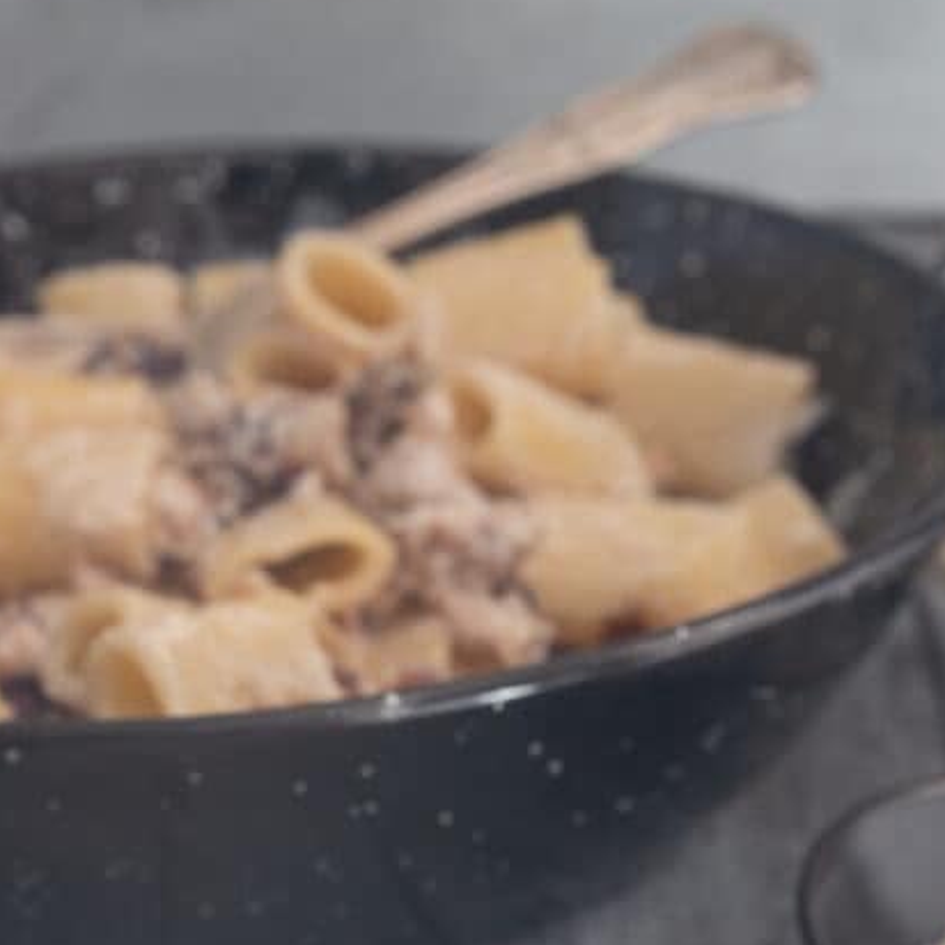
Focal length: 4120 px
Prompt: How far off is the metal serving spoon at (569,147) from point (5,831)?
A. 24.2 cm
B. 42.4 cm
Response: A.

Prompt: Of point (159,189) and point (753,934), which one is farther from the camera?
A. point (753,934)
B. point (159,189)
Response: B.

Prompt: When you look at this photo, can you tell me which of the two, the metal serving spoon at (569,147) or point (244,65), is positioned farther away from the camera that took it?
A. point (244,65)
B. the metal serving spoon at (569,147)
Response: A.

Prompt: What depth does the camera see point (5,831) at?
A. 37.4 cm
B. 64.6 cm
C. 12.5 cm
D. 21.6 cm
Response: B.

